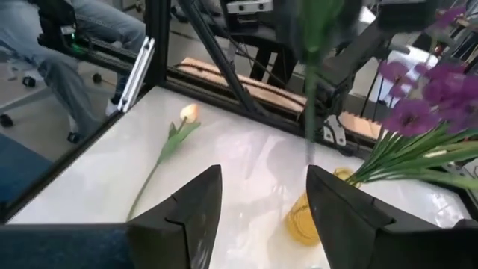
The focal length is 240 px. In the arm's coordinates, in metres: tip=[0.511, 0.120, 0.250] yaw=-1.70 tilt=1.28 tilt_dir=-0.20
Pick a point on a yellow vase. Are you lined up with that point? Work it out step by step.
Yellow vase: pixel (299, 221)
Where the gripper would land if it went straight down: below the image
Offset right in the image ≈ 0.127 m
Offset up in the image ≈ 0.124 m
Image right, in the arm's axes = (cos(yaw), sin(yaw)) = (cos(-1.70), sin(-1.70)) = (-0.129, -0.992)
Image up, in the arm's axes = (-sin(yaw), cos(yaw)) = (0.992, -0.129)
Move = offset right · image right + offset up · image up = 0.127 · (-0.129, -0.992) + 0.124 · (0.992, -0.129) = (0.107, -0.142) m
New position = tip + move = (0.511, 0.120) + (0.107, -0.142) = (0.618, -0.022) m
Length of the move = √(0.107² + (-0.142)²) = 0.178 m
Lined up (within 0.02 m)? 0.178 ≥ 0.02, so no
